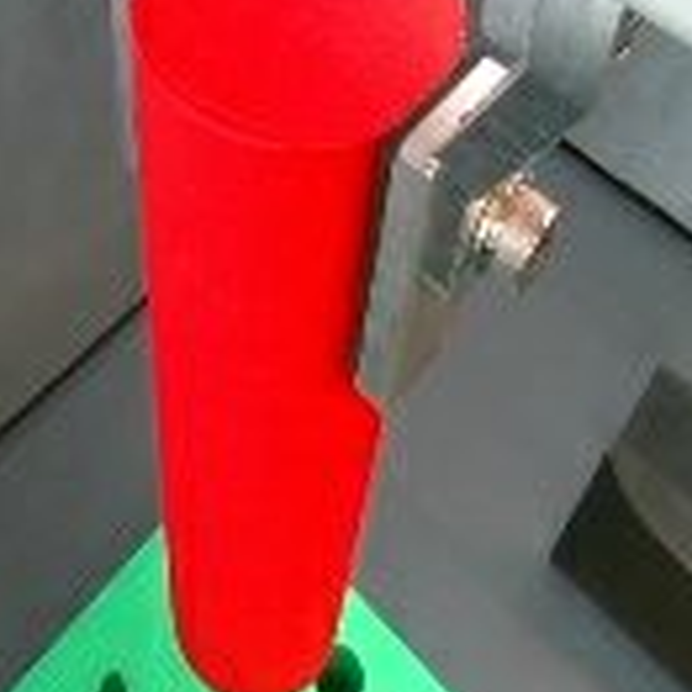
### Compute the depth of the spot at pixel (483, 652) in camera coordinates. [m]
0.423 meters

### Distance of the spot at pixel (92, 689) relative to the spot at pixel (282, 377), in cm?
23.2 centimeters

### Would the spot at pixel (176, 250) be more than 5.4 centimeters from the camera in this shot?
yes

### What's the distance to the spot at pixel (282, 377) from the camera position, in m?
0.141 meters

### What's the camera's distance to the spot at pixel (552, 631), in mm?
436 millimeters

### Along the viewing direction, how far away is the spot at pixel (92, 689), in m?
0.327 meters

